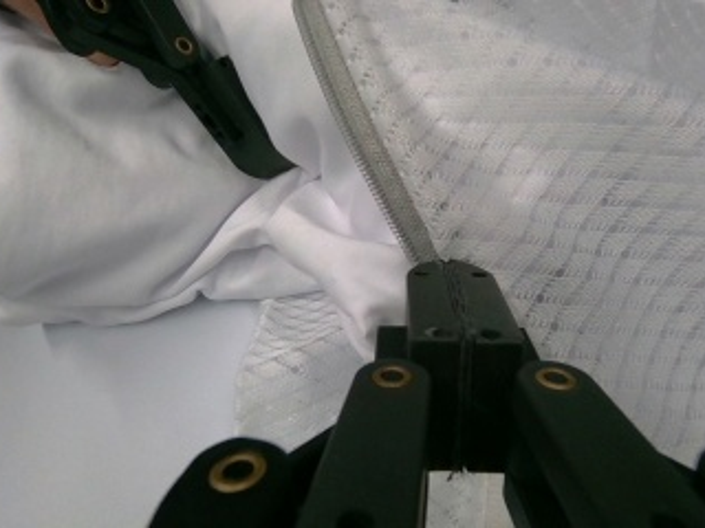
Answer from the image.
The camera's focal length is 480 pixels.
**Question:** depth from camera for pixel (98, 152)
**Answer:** ~155 millimeters

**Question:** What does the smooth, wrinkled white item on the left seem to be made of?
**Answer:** It seems to be made of soft fabric.

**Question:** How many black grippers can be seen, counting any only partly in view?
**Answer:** Two

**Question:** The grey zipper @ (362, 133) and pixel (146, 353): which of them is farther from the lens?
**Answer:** pixel (146, 353)

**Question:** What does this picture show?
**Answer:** A black gripper holds the end of a grey zipper strip on white mesh, while another black gripper is at the smooth white cloth beside it.

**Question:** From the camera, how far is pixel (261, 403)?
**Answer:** ~149 millimeters

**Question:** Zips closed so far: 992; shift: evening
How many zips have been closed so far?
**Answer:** 992 zips

